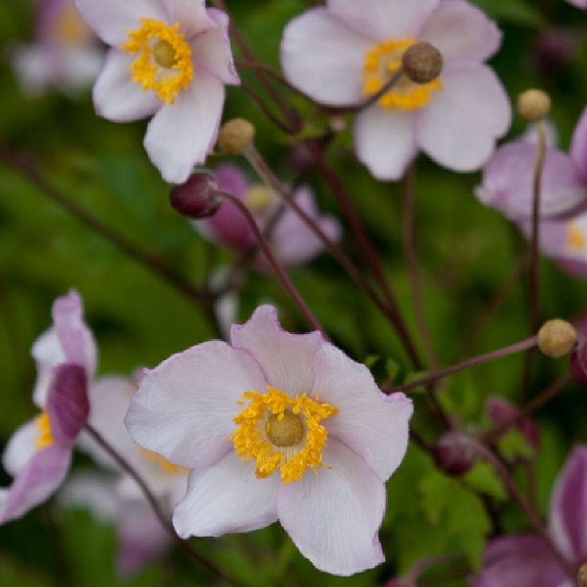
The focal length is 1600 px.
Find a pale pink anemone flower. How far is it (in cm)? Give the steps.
Location: (276, 439)
Edge pixels: (149, 371), (384, 500)
Apparent size = √((384 − 149)² + (500 − 371)²) = 268 px
Physical size ≈ 5.0 cm
Distance = focal length × physical size / apparent size = 1600 × 5.0 / 268 = 29.9 cm
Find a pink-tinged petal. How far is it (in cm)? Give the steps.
Location: (192, 402)
Edge pixels: (147, 448), (246, 352)
Apparent size = √((246 − 147)² + (448 − 352)²) = 138 px
Physical size ≈ 2.6 cm
Distance = focal length × physical size / apparent size = 1600 × 2.6 / 138 = 30.1 cm
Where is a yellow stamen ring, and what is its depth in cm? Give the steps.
Location: (282, 433)
Edge pixels: (237, 429), (327, 436)
Apparent size = √((327 − 237)² + (436 − 429)²) = 90 px
Physical size ≈ 1.7 cm
Distance = focal length × physical size / apparent size = 1600 × 1.7 / 90 = 30.2 cm
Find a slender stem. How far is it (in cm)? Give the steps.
Location: (414, 265)
Edge pixels: (409, 168), (434, 368)
Apparent size = √((434 − 409)² + (368 − 168)²) = 202 px
Physical size ≈ 4.5 cm
Distance = focal length × physical size / apparent size = 1600 × 4.5 / 202 = 35.6 cm
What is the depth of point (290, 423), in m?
0.31
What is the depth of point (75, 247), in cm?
42.9
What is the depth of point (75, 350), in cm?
33.6
